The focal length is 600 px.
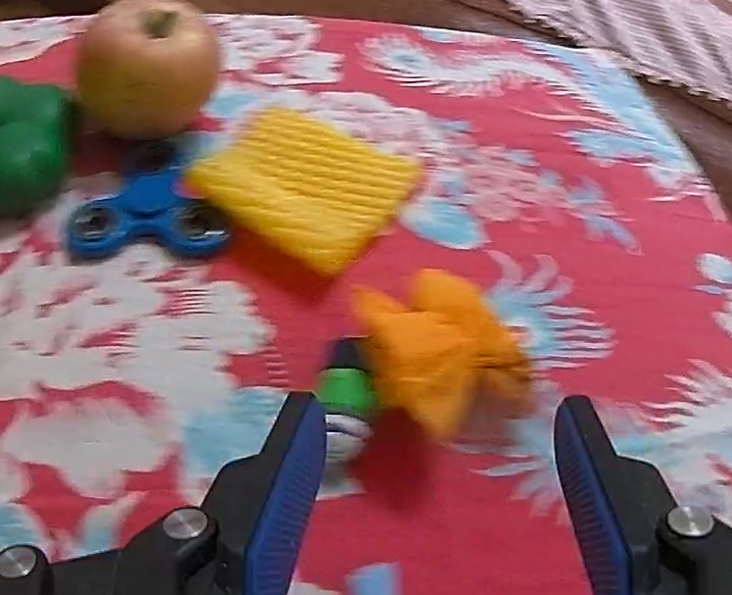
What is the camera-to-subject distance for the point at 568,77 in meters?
0.38

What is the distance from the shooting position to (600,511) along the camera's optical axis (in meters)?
0.08

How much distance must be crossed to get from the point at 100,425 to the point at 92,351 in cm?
3.0

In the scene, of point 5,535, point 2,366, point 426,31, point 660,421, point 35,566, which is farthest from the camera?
point 426,31

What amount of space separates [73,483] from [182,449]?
0.04m

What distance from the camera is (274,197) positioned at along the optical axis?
23.8 centimetres

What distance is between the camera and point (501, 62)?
1.238 ft

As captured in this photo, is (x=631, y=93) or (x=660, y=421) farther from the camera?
(x=631, y=93)

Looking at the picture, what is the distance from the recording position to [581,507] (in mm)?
93

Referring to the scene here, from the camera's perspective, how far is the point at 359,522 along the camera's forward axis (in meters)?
0.18

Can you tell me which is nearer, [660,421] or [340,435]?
[340,435]

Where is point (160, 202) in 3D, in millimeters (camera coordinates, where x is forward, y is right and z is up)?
(239, -86, 38)

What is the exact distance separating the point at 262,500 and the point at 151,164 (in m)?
0.21

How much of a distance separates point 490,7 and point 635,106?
364mm

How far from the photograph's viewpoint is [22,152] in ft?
0.74

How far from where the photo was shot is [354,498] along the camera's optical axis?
0.625 feet

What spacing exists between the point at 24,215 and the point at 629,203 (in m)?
0.31

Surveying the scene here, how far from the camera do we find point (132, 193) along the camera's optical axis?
0.24 meters

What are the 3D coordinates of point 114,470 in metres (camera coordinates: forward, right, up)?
(0.182, -0.084, -0.057)

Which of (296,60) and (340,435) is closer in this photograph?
(340,435)

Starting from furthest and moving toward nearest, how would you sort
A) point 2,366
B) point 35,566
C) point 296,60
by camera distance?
point 296,60, point 2,366, point 35,566

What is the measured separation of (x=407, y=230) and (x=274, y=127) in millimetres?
77

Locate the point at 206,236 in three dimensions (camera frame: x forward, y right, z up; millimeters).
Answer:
(237, -65, 24)
